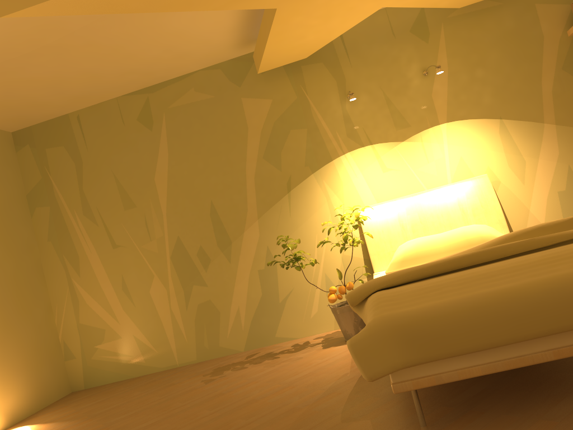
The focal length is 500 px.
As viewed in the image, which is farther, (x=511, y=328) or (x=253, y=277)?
(x=253, y=277)

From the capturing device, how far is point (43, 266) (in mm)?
4442

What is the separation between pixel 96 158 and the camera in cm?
438

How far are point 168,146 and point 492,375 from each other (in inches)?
124

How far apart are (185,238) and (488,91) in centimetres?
272

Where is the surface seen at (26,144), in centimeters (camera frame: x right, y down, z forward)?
(-235, -64, 449)

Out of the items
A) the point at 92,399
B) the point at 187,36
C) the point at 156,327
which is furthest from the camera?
the point at 156,327

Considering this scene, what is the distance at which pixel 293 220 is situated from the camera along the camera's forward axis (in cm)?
408

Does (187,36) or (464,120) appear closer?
(187,36)

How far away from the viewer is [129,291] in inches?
169

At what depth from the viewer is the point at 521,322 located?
61.6 inches

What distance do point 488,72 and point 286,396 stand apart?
2881 mm

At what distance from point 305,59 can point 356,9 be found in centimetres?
85

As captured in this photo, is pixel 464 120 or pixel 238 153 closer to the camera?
pixel 464 120

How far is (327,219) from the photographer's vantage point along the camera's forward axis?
4033 millimetres

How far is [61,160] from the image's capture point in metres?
4.44

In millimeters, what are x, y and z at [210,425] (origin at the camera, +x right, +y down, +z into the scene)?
(-371, 1028, 2427)

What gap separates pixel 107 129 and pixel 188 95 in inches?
31.0

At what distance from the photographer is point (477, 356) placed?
5.36ft

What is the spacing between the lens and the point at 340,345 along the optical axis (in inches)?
134

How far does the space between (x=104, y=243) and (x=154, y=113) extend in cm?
121

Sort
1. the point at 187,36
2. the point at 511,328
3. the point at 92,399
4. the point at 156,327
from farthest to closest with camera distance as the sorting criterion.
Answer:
1. the point at 156,327
2. the point at 92,399
3. the point at 187,36
4. the point at 511,328

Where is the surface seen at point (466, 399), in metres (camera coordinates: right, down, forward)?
(0.69, 0.71, 1.91)
